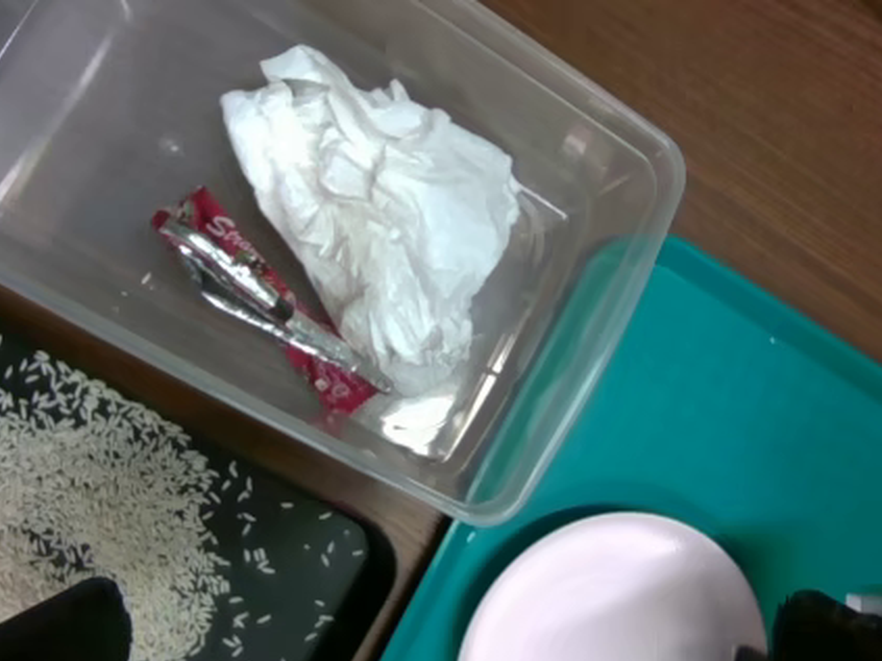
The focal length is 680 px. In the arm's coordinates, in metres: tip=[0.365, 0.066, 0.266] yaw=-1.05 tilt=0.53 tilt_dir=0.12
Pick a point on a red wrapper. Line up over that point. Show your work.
Red wrapper: pixel (343, 388)
Spot straight below the gripper: (353, 473)
Gap right in the picture: about 0.000 m
Gap up in the picture: about 0.034 m
Picture right, in the arm's axes = (cos(yaw), sin(yaw)) = (cos(-1.05), sin(-1.05)) = (0.498, -0.867)
Picture up, in the arm's axes = (-sin(yaw), cos(yaw)) = (0.867, 0.498)
Move = gap right * picture right + gap up * picture up = 0.000 * (0.498, -0.867) + 0.034 * (0.867, 0.498) = (0.029, 0.017) m
Goal = tip + move = (0.365, 0.066) + (0.029, 0.017) = (0.394, 0.083) m
Length of the move = sqrt(0.029^2 + 0.017^2) = 0.034 m
Lined up already (within 0.02 m)? 0.034 >= 0.02, so no
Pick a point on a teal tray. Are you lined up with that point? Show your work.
Teal tray: pixel (751, 434)
Spot straight below the gripper: (353, 473)
Gap right in the picture: about 0.245 m
Gap up in the picture: about 0.009 m
Picture right, in the arm's axes = (cos(yaw), sin(yaw)) = (cos(-1.05), sin(-1.05)) = (0.498, -0.867)
Picture up, in the arm's axes = (-sin(yaw), cos(yaw)) = (0.867, 0.498)
Move = gap right * picture right + gap up * picture up = 0.245 * (0.498, -0.867) + 0.009 * (0.867, 0.498) = (0.130, -0.208) m
Goal = tip + move = (0.365, 0.066) + (0.130, -0.208) = (0.495, -0.142) m
Length of the move = sqrt(0.130^2 + (-0.208)^2) = 0.245 m
Lined up (within 0.02 m)? 0.245 >= 0.02, so no
